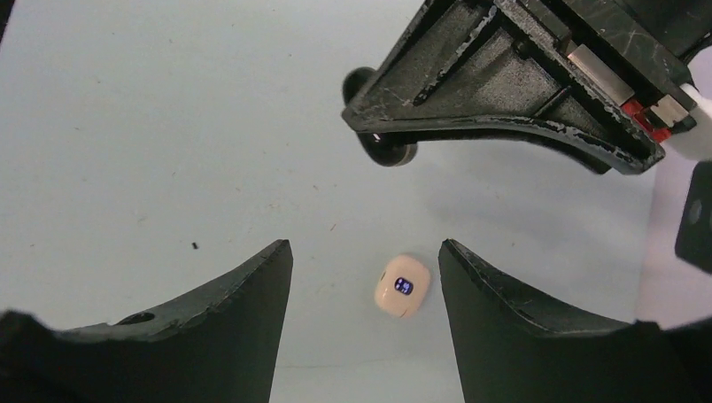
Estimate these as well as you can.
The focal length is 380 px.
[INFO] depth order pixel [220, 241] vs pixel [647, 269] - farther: pixel [647, 269]
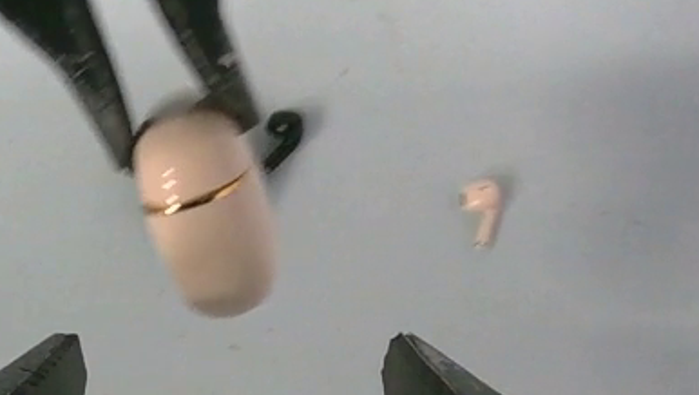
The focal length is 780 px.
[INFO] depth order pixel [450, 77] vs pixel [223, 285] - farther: pixel [450, 77]
